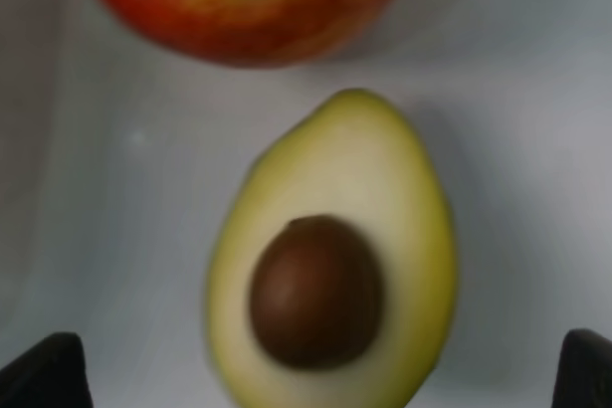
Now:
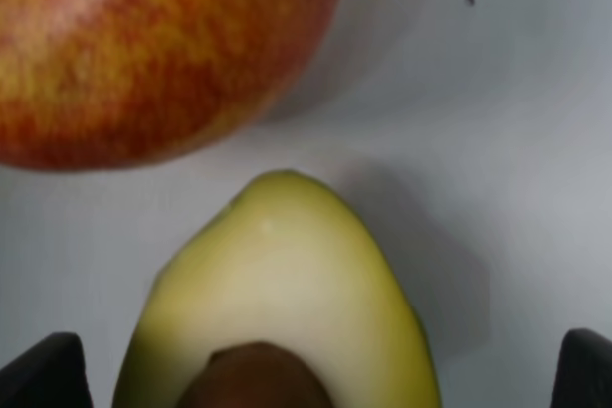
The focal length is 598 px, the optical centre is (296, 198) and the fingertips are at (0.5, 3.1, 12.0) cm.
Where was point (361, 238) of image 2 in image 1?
[411, 144]
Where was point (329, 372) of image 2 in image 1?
[374, 240]
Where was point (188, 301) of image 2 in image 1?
[275, 181]
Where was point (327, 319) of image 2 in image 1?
[377, 201]
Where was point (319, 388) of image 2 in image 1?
[365, 251]
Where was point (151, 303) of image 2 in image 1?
[246, 183]
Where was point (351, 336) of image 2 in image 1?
[394, 215]
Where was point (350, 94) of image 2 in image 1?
[411, 44]
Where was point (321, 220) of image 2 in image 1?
[382, 127]
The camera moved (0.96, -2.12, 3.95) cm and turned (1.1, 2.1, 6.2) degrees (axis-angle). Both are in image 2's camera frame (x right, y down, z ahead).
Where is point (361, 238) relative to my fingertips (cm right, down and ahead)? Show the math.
Same point in image 1: (411, 144)
Lens distortion: small
Corrected for the turn = (411, 144) rotated by (-1.1, -2.1, -6.2) degrees = (382, 145)
Shift in y = 145 - 238 = -93 px
Pixels from centre = 145 - 198 = -53 px
Depth = (focal length * move down - pixels from centre * move ahead) / shift = (598 * (-2.12) - (-53) * 3.95) / (-93) = (-1267.76 - (-209.35)) / (-93) = -1058.41 / (-93) = 11.4 cm
Right of the camera = (x - centre x) * depth / focal length = (361 - 296) * 11.4 / 598 = 1.2 cm
Down from the camera = (y - centre y) * depth / focal length = (238 - 198) * 11.4 / 598 = 0.8 cm
Offset = (right, down, depth) - fingertips = (1.2, 0.8, 11.4) - (0.5, 3.1, 12.0) = (0.7, -2.3, -0.6) cm
Would closing now pinch that exact spot? no
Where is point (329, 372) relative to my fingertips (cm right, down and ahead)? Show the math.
Same point in image 1: (374, 240)
Lens distortion: small
Corrected for the turn = (374, 240) rotated by (-1.1, -2.1, -6.2) degrees = (357, 244)
Shift in y = 244 - 372 = -128 px
Pixels from centre = 244 - 198 = 46 px
Depth = (focal length * move down - pixels from centre * move ahead) / shift = (598 * (-2.12) - 46 * 3.95) / (-128) = (-1267.76 - 181.7) / (-128) = -1449.46 / (-128) = 11.3 cm
Right of the camera = (x - centre x) * depth / focal length = (329 - 296) * 11.3 / 598 = 0.6 cm
Down from the camera = (y - centre y) * depth / focal length = (372 - 198) * 11.3 / 598 = 3.3 cm
Offset = (right, down, depth) - fingertips = (0.6, 3.3, 11.3) - (0.5, 3.1, 12.0) = (0.1, 0.2, -0.7) cm
Would closing now pinch that exact spot? yes
